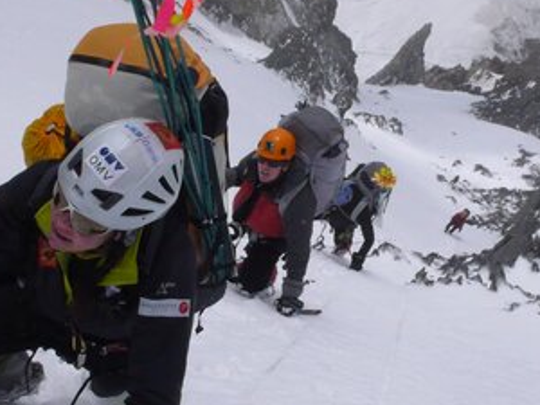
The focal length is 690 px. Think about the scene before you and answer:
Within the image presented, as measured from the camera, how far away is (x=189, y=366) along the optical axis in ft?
14.9

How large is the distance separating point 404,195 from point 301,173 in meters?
26.3

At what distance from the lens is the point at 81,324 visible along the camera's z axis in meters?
2.87

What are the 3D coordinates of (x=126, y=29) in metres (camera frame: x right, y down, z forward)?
(-0.62, -0.74, 3.00)

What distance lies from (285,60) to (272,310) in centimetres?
4216

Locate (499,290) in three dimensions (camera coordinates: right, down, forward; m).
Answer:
(3.30, 1.29, 10.12)

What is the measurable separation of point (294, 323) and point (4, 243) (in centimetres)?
385

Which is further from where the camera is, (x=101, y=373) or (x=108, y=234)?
(x=101, y=373)

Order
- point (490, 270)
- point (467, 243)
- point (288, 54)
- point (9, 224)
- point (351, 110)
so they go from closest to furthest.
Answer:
point (9, 224)
point (490, 270)
point (467, 243)
point (288, 54)
point (351, 110)

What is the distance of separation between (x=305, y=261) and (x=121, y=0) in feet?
106

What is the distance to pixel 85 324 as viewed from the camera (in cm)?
286

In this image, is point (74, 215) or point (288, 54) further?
point (288, 54)

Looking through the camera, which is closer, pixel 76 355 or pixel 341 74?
pixel 76 355

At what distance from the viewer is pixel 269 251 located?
7333 mm

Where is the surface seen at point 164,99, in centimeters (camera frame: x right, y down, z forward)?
(-44, -42, 289)

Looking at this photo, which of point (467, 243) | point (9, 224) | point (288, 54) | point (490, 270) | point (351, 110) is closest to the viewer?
point (9, 224)

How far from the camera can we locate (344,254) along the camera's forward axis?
1266cm

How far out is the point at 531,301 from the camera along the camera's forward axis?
365 inches

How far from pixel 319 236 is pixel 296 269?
22.8ft

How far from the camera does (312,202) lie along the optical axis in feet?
23.4

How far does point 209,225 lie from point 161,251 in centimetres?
33

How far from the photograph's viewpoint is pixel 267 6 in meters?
56.8

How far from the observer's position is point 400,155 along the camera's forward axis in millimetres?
46187
